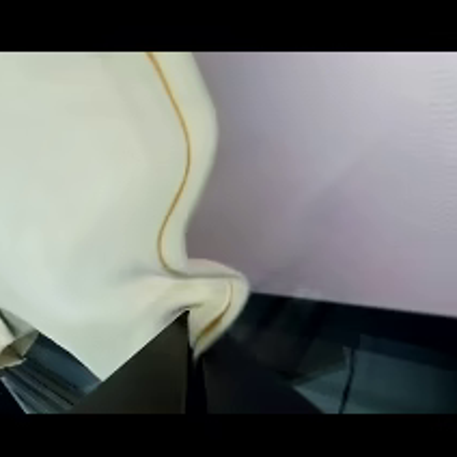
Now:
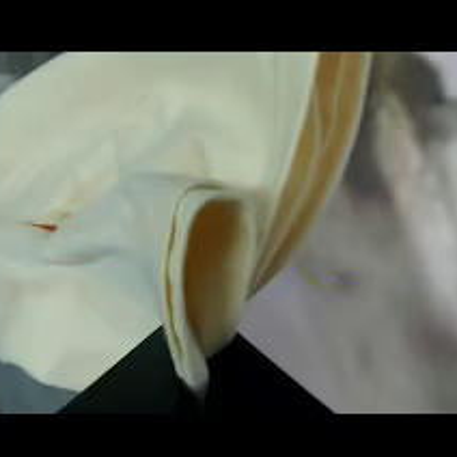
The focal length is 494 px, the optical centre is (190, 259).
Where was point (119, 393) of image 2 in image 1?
on the gripper
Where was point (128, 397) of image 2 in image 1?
on the gripper
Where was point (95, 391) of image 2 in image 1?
on the gripper
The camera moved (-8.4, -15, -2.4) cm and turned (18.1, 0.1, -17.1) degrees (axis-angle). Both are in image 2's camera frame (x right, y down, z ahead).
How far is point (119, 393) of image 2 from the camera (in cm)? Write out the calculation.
Same point in image 1: it moves with the camera, so can't triangulate
Depth ~ 13.0 cm
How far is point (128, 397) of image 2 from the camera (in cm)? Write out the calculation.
Same point in image 1: it moves with the camera, so can't triangulate
Depth ~ 12.9 cm
